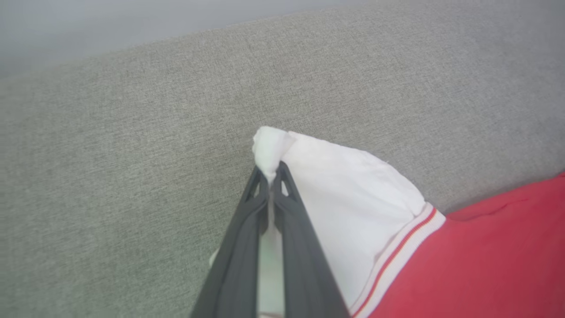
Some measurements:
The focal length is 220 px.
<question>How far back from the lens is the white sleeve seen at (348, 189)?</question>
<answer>The white sleeve seen at (348, 189) lies at roughly 143 millimeters from the camera.</answer>
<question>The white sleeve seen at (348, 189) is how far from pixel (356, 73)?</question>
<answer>Taking depth into account, pixel (356, 73) and the white sleeve seen at (348, 189) are 115 millimeters apart.</answer>
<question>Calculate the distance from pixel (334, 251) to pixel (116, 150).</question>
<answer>The distance separating pixel (334, 251) and pixel (116, 150) is roughly 167 millimeters.</answer>
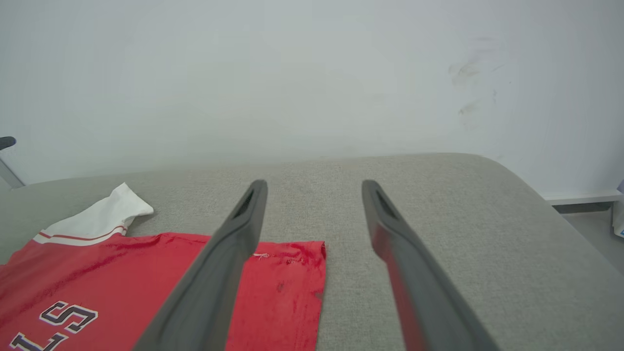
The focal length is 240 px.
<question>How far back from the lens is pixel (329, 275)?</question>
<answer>Pixel (329, 275) lies at roughly 245 millimeters from the camera.</answer>
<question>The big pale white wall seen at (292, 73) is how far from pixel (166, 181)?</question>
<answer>Taking depth into account, pixel (166, 181) and the big pale white wall seen at (292, 73) are 340 millimeters apart.</answer>
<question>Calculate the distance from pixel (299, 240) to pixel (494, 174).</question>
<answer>The distance separating pixel (299, 240) and pixel (494, 174) is roughly 333 millimeters.</answer>
